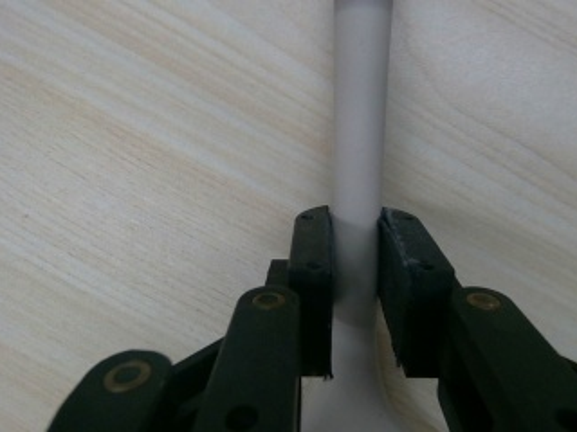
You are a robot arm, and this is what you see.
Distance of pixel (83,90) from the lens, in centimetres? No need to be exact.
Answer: 13
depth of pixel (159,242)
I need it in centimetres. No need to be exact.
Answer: 12
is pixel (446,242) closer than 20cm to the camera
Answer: yes
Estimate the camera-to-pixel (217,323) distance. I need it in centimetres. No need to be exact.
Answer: 12
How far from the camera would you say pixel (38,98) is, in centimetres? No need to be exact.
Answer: 13
